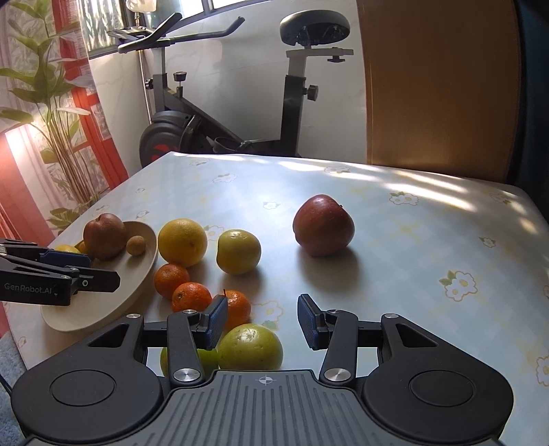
[request] Seen from in front of a backlit sign showing this photo, does the brownish-red wrinkled apple at x=323, y=226 appear to the right or left of the large yellow citrus at x=182, y=239?
[reply] right
[request] After turning this image a quarter turn clockwise, is the large yellow citrus at x=182, y=239 above or below the brownish-red wrinkled apple at x=323, y=226?
[reply] above
